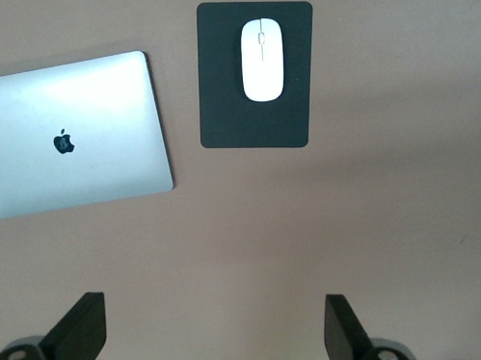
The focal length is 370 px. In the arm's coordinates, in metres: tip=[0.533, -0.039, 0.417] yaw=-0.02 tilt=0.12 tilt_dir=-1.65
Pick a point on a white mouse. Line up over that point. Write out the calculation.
White mouse: at (261, 34)
Spot straight below the gripper: (233, 155)
Offset right in the image ≈ 0.043 m
Offset up in the image ≈ 0.175 m
Image right, in the arm's axes = (cos(yaw), sin(yaw)) = (cos(-0.02), sin(-0.02)) = (1.000, -0.020)
Image up, in the arm's axes = (-sin(yaw), cos(yaw)) = (0.020, 1.000)
Move = offset right * image right + offset up * image up = 0.043 * (1.000, -0.020) + 0.175 * (0.020, 1.000) = (0.046, 0.174) m
New position = tip + move = (0.533, -0.039) + (0.046, 0.174) = (0.579, 0.135) m
Distance to move = sqrt(0.046^2 + 0.174^2) = 0.180 m
Lined up before moving (within 0.02 m)? 0.180 >= 0.02, so no
